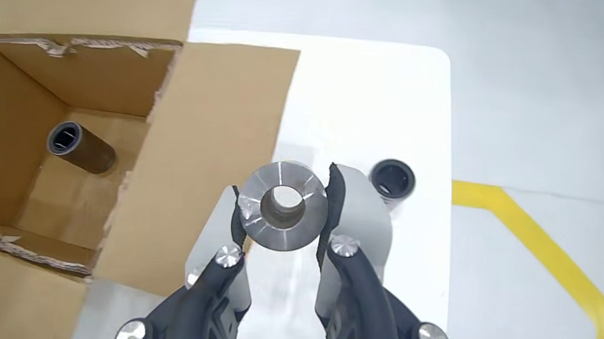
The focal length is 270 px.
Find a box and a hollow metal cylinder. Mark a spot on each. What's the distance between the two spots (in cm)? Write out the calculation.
Box: pixel (85, 35), depth ≈ 27.5 cm
Hollow metal cylinder: pixel (70, 141), depth ≈ 36.1 cm
Offset in the image plane ≈ 13.2 cm
Depth offset = 36.1 − 27.5 = 8.6 cm
Distance = √(offset in the image plane² + depth offset²) = √(13.2² + 8.6²) = 15.8 cm
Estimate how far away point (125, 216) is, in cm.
20.6
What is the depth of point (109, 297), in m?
0.348
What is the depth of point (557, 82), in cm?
107.6
